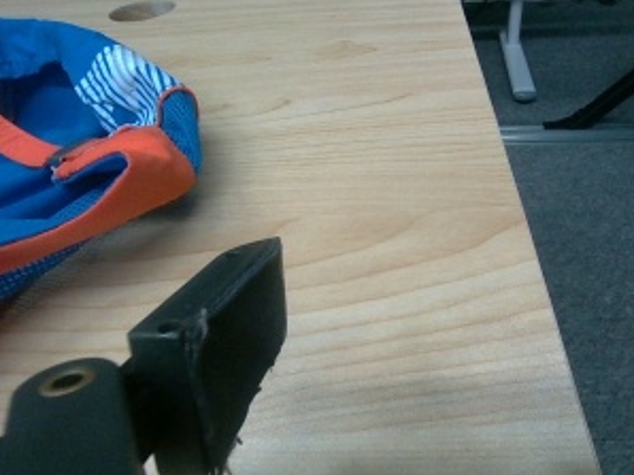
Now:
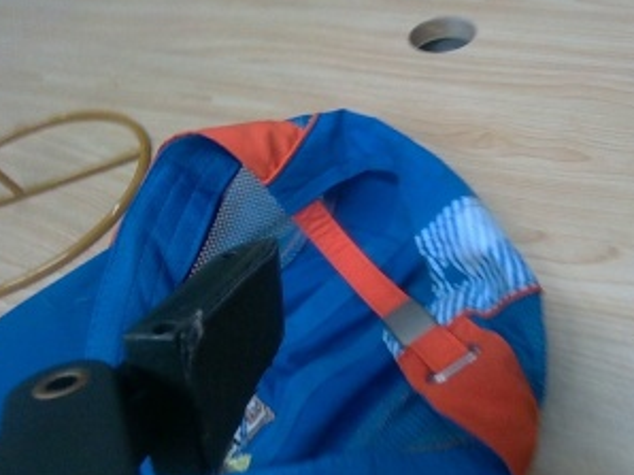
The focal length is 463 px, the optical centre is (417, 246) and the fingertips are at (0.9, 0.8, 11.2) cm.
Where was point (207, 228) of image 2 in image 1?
out of view
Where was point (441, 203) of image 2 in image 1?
[94, 53]
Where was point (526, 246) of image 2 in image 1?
[213, 113]
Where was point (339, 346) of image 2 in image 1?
[8, 202]
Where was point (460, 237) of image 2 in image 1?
[112, 70]
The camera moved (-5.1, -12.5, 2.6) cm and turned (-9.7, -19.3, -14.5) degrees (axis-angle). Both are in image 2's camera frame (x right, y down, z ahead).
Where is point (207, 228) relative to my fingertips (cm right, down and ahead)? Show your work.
Same point in image 1: out of view, so can't triangulate
Depth by eye ≈ 21.7 cm
Right of the camera = (x − centre x) × depth / focal length = (207 − 417) × 21.7 / 463 = -9.8 cm
Down from the camera = (y − centre y) × depth / focal length = (228 − 246) × 21.7 / 463 = -0.8 cm
Offset = (right, down, depth) − fingertips = (-9.8, -0.8, 21.7) − (0.9, 0.8, 11.2) = (-10.7, -1.6, 10.5) cm
Between the fingers? no
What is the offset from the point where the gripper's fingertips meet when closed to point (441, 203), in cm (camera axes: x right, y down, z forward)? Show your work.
Same point in image 1: (94, 53)
Lens distortion: small
With the camera's turn undone = (94, 53) rotated by (9.7, 19.3, 14.5) degrees = (329, -65)
Shift in y = -65 − 203 = -268 px
Pixels from centre = -65 − 246 = -311 px
Depth = (focal length × move down − pixels from centre × move ahead) / shift = (463 × (-12.5) − (-311) × 2.6) / (-268) = (-5787.5 − (-808.6)) / (-268) = -4978.9 / (-268) = 18.6 cm
Right of the camera = (x − centre x) × depth / focal length = (441 − 417) × 18.6 / 463 = 1.0 cm
Down from the camera = (y − centre y) × depth / focal length = (203 − 246) × 18.6 / 463 = -1.7 cm
Offset = (right, down, depth) − fingertips = (1.0, -1.7, 18.6) − (0.9, 0.8, 11.2) = (0.1, -2.5, 7.4) cm
Between the fingers? no
